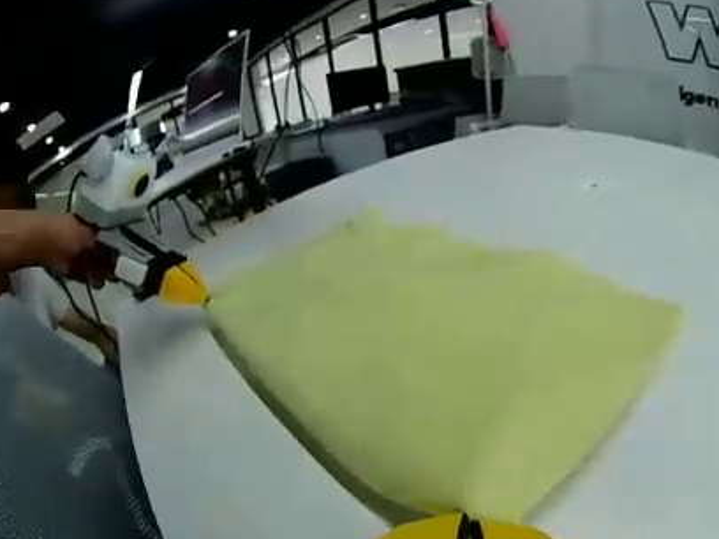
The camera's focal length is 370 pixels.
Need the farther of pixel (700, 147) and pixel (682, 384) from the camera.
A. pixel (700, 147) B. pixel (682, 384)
A. pixel (700, 147)
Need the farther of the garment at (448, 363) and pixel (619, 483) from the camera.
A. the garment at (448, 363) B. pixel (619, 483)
A. the garment at (448, 363)
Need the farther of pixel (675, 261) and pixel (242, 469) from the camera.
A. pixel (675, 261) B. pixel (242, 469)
A. pixel (675, 261)
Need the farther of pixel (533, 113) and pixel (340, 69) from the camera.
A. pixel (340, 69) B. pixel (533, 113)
A. pixel (340, 69)
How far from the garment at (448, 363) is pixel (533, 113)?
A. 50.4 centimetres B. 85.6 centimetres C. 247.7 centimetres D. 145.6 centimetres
C. 247.7 centimetres
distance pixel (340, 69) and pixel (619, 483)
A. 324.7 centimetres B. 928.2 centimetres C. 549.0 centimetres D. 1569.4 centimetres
C. 549.0 centimetres
